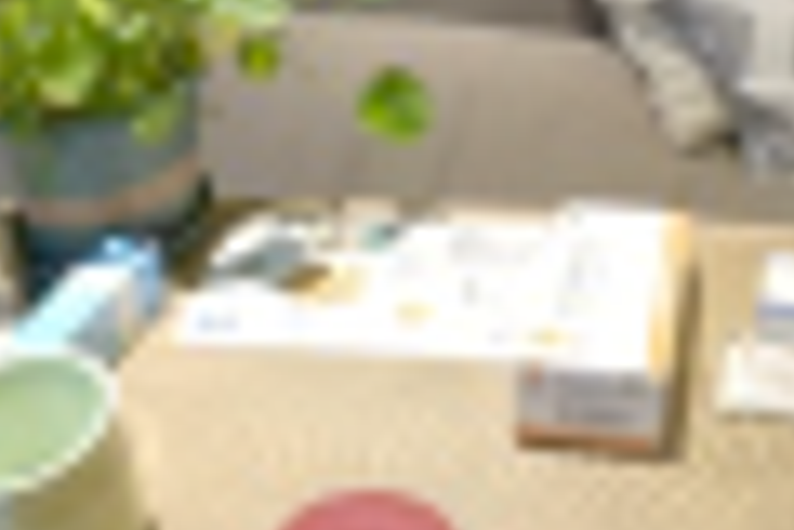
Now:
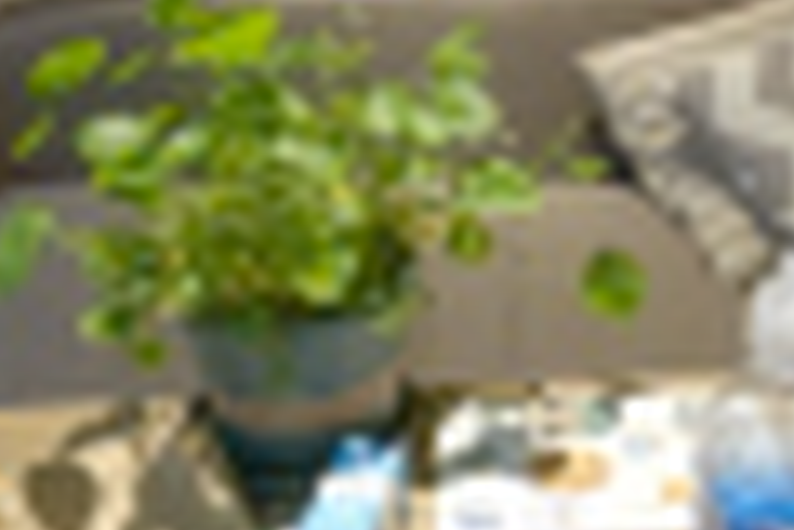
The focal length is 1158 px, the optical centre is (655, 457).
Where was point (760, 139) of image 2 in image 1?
[728, 1]
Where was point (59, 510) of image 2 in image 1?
out of view
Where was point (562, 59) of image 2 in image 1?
out of view
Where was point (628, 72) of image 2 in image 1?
out of view
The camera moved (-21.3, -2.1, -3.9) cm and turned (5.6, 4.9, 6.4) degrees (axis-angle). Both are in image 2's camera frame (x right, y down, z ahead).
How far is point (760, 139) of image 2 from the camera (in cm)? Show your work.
Same point in image 1: (728, 1)
Lens distortion: too large to triangulate
Depth ≈ 139.1 cm
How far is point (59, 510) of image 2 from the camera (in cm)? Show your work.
Same point in image 1: out of view, so can't triangulate
Depth ≈ 59.8 cm
